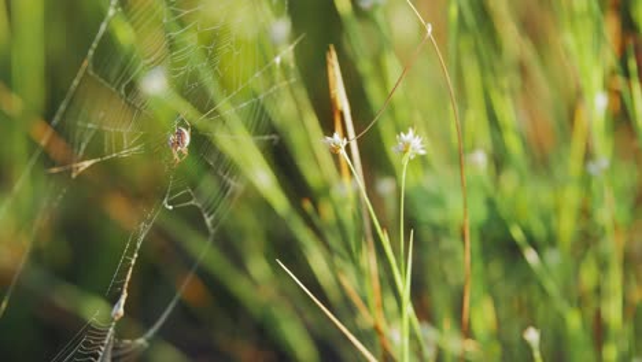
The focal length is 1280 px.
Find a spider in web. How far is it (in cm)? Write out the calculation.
Location: (180, 143)
Edge pixels: (176, 163), (184, 121)
Size in pixels = √((184 - 176)² + (163 - 121)²) = 43 px
Actual size ≈ 1.6 cm
Depth = focal length × actual size / size in pixels = 1280 × 1.6 / 43 = 47.6 cm
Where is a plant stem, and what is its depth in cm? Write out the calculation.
Location: (462, 195)
Edge pixels: (430, 33), (462, 357)
Size in pixels = √((462 - 430)² + (357 - 33)²) = 326 px
Actual size ≈ 12.3 cm
Depth = focal length × actual size / size in pixels = 1280 × 12.3 / 326 = 48.3 cm
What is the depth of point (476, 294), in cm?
56.0
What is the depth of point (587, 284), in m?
0.58
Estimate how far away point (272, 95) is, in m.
0.63
